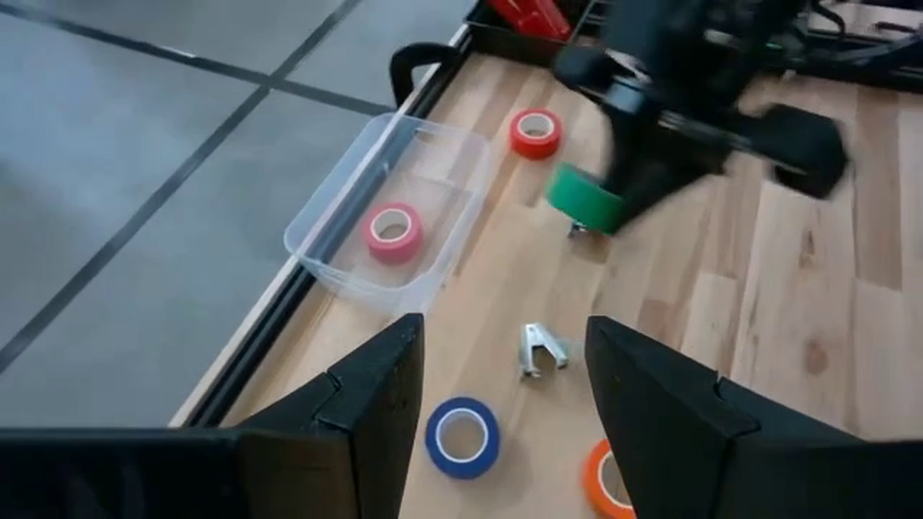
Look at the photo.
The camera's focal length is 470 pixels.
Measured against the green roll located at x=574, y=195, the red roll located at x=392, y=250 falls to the left in the image.
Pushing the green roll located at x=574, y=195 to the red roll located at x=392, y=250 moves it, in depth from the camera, farther
